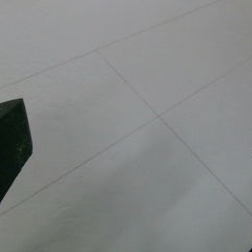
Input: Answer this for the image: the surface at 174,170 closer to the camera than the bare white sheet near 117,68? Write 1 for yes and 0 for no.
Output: 1
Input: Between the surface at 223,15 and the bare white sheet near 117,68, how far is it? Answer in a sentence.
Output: The bare white sheet near 117,68 and the surface at 223,15 sit about 16.6 cm from each other.
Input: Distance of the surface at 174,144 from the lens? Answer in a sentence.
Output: The estimated depth of the surface at 174,144 from the camera is 17.5 cm.
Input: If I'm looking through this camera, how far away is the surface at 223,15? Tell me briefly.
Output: The surface at 223,15 is at a depth of 27.7 cm.
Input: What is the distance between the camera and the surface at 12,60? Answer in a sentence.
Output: The range from the camera to the surface at 12,60 is 20.3 cm.
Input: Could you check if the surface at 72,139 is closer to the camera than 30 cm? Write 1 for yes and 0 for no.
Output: 1
